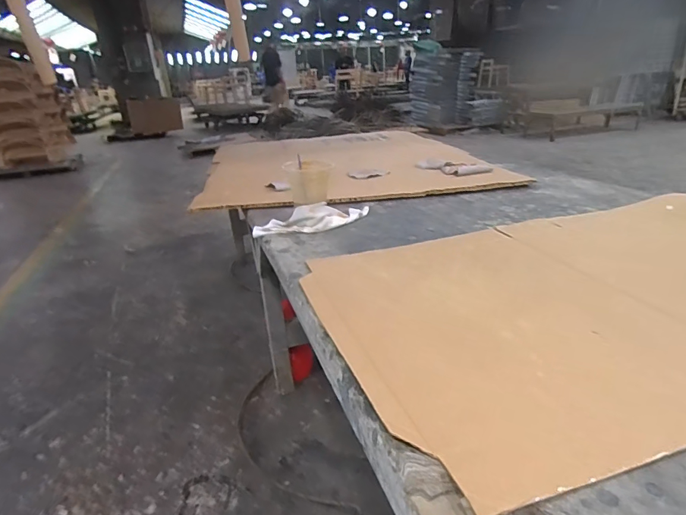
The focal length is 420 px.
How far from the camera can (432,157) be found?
147.0 cm

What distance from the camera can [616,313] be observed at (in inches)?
22.27

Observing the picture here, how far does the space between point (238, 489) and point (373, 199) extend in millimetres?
816

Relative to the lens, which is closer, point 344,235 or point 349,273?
point 349,273

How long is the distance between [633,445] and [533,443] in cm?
8.4

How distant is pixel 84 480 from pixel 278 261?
862 mm

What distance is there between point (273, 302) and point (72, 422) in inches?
29.00

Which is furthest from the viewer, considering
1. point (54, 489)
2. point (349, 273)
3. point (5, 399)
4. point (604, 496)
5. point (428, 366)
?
point (5, 399)

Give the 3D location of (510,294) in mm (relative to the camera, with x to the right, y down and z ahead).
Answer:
(247, 54, 625)

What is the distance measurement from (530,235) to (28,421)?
1537 mm

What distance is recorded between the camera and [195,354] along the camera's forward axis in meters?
1.60

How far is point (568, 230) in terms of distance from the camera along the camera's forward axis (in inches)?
33.38

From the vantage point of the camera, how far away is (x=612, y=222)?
2.875 ft

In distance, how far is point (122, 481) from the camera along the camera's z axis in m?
1.10

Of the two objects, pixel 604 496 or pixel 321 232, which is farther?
pixel 321 232

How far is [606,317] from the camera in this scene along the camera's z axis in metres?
0.56

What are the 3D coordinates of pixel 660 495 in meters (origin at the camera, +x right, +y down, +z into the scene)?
(0.245, 0.183, 0.328)

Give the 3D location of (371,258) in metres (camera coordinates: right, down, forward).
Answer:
(0.052, 0.003, 0.770)

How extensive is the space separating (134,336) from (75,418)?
433 millimetres

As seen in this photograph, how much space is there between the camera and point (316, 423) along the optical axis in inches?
48.59

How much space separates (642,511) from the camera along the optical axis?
1.036ft

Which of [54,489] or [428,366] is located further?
[54,489]

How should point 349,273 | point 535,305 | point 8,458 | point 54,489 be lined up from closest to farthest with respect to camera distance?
point 535,305 → point 349,273 → point 54,489 → point 8,458
